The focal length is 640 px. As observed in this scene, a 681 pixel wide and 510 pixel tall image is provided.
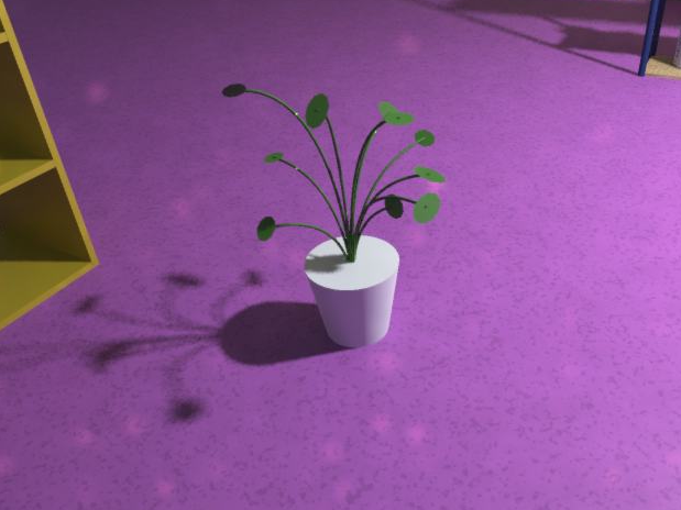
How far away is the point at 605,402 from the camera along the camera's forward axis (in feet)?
2.668

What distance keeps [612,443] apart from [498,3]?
7.110 feet

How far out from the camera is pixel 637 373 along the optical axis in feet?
2.788

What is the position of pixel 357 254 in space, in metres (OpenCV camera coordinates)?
(0.024, -0.001, 0.927)

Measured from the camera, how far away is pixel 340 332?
36.54 inches

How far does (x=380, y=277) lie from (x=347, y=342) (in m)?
0.124

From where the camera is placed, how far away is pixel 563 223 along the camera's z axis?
1.170 meters

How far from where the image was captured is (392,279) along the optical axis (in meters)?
0.887

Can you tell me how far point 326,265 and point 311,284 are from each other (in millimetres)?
36

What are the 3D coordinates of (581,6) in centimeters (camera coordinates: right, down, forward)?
(92.4, -95.5, 240.7)

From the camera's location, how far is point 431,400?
2.773 feet

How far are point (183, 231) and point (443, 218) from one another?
506 millimetres

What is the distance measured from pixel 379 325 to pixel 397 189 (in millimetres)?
473

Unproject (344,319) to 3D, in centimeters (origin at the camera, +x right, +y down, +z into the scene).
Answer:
(0.7, 9.1, 90.2)

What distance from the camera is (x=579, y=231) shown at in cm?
114.5

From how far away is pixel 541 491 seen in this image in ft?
2.352

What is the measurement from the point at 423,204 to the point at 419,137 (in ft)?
0.775

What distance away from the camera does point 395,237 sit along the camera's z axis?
3.866ft
